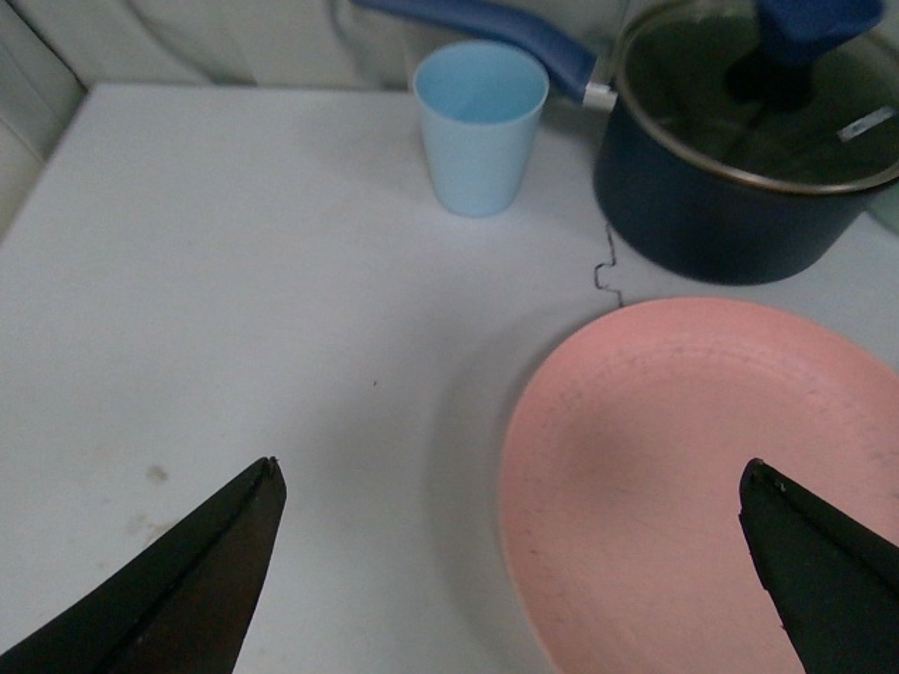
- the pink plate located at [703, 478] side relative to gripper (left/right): Right
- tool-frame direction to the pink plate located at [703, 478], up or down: Down
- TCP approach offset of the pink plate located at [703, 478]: 13.5 centimetres
